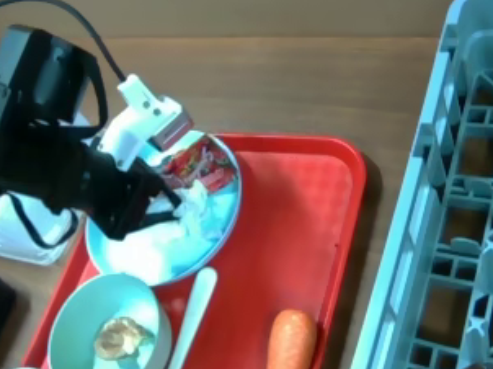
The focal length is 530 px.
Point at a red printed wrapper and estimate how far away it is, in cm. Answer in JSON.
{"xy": [199, 162], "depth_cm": 50.1}
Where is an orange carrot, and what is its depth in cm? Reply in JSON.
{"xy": [294, 332], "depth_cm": 40.9}
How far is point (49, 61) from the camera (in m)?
0.399
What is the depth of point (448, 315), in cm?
39.1
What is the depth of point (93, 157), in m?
0.443
